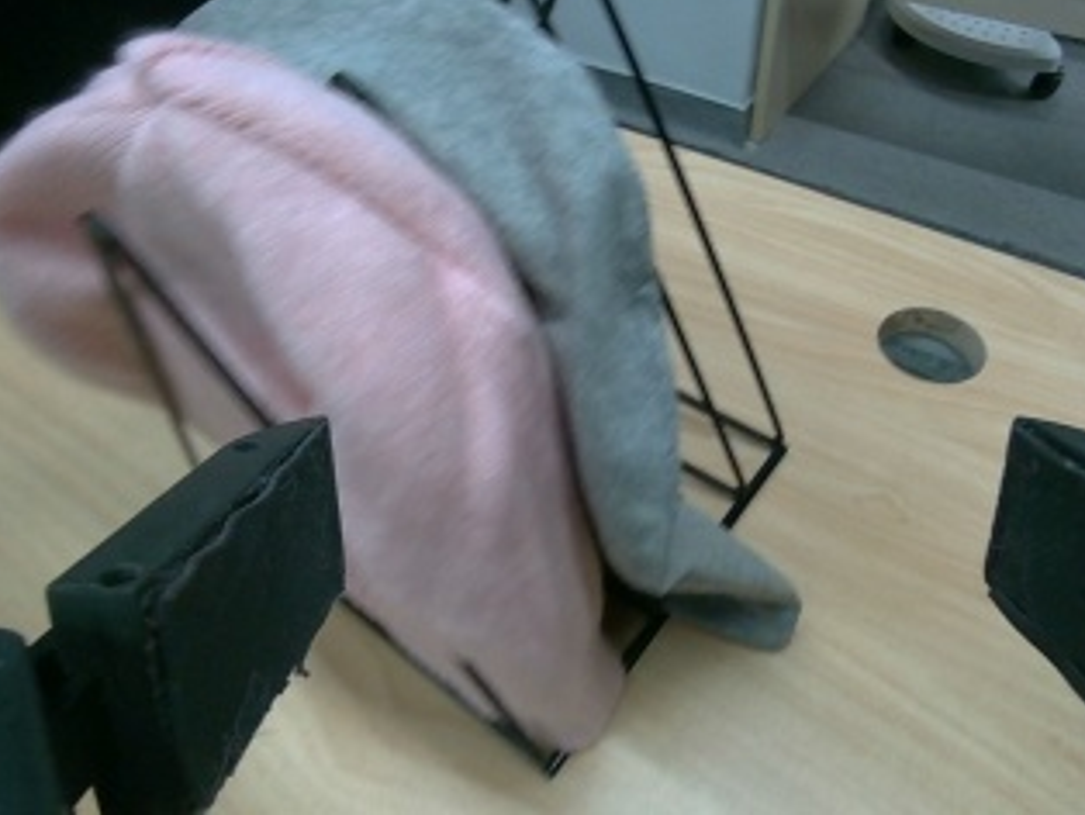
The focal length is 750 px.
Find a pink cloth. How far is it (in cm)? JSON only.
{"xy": [319, 250], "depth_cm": 14.5}
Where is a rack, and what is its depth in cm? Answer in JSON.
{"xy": [730, 478], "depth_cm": 31.0}
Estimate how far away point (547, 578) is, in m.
0.179
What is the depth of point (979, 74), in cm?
164.0
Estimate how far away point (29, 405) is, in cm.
34.8
